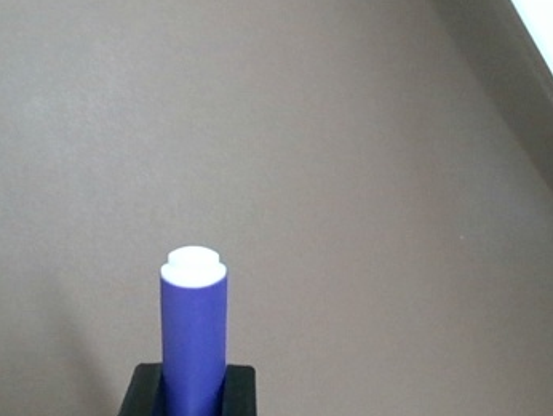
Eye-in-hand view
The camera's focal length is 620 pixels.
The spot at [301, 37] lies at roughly 14.7 inches from the camera.
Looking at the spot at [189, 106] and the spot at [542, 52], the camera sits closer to the spot at [189, 106].
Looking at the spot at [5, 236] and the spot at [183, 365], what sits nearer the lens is the spot at [183, 365].
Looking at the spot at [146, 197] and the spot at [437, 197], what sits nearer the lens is the spot at [146, 197].
